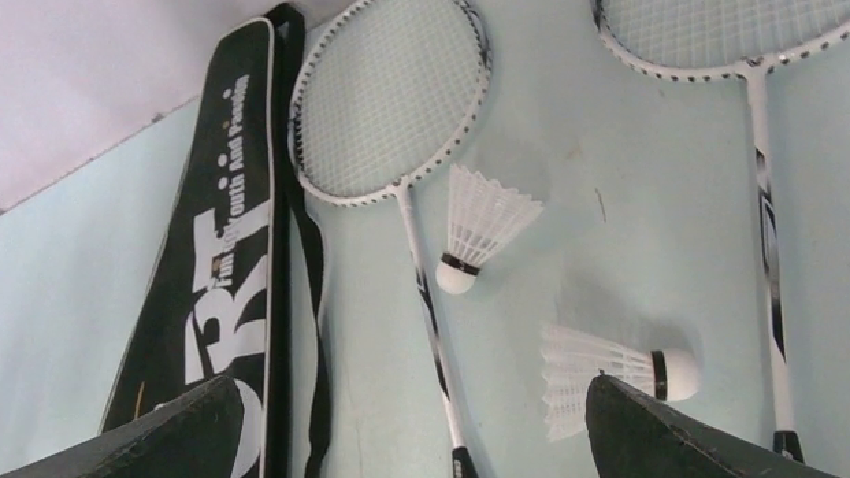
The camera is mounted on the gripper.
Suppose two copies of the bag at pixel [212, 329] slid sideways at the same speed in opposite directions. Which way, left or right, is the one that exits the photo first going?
Left.
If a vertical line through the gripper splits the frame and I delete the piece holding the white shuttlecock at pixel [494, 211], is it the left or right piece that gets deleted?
Right.
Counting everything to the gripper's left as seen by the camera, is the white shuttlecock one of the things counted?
No.
